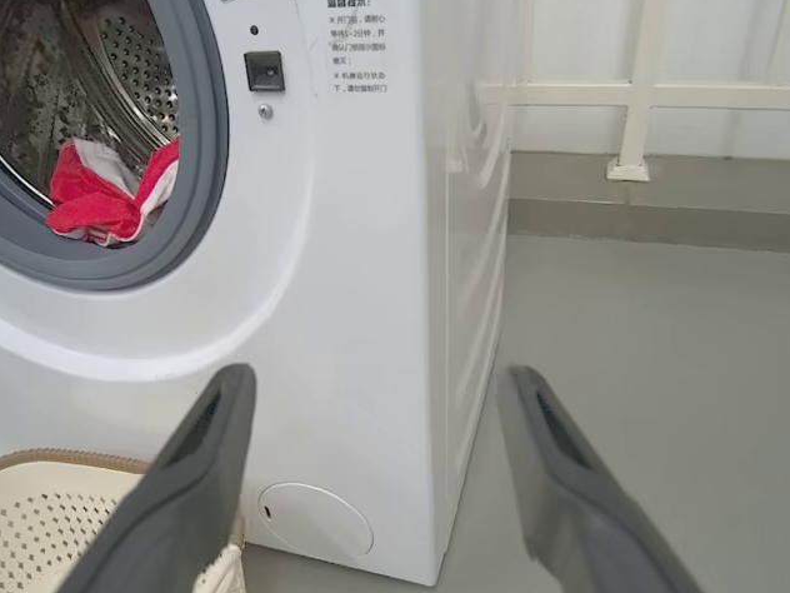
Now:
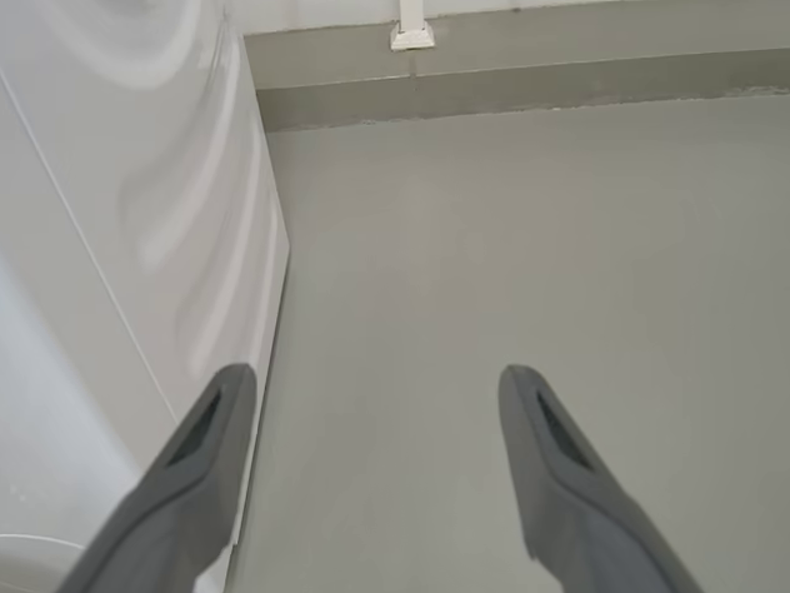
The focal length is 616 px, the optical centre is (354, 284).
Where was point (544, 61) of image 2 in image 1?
[754, 209]
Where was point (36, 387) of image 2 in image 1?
[400, 372]
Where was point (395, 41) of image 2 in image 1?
[611, 172]
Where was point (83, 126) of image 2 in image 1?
[458, 210]
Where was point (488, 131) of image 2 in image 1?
[691, 263]
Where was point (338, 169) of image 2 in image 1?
[545, 273]
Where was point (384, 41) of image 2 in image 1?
[601, 171]
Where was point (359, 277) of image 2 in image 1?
[561, 366]
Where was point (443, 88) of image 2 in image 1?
[652, 218]
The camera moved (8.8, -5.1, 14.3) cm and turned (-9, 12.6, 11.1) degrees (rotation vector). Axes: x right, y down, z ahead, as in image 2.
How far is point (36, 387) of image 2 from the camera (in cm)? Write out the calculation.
Match in image 1: (400, 372)
Lens distortion: small
Without the rotation = (400, 372) rotated by (9, -12.6, -11.1) degrees = (271, 278)
Shift in x = 271 - 36 = 235 px
Pixels from centre = 271 - 354 = -83 px
Depth = (focal length * move right - pixels from centre * move ahead) / shift = (616 * 8.8 - (-83) * 14.3) / 235 = (5420.8 - (-1186.9)) / 235 = 6607.7 / 235 = 28.1 cm
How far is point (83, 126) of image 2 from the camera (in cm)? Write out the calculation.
Match in image 1: (458, 210)
Lens distortion: small
Without the rotation = (458, 210) rotated by (9, -12.6, -11.1) degrees = (297, 105)
Shift in x = 297 - 83 = 214 px
Pixels from centre = 297 - 354 = -57 px
Depth = (focal length * move right - pixels from centre * move ahead) / shift = (616 * 8.8 - (-57) * 14.3) / 214 = (5420.8 - (-815.1)) / 214 = 6235.9 / 214 = 29.1 cm
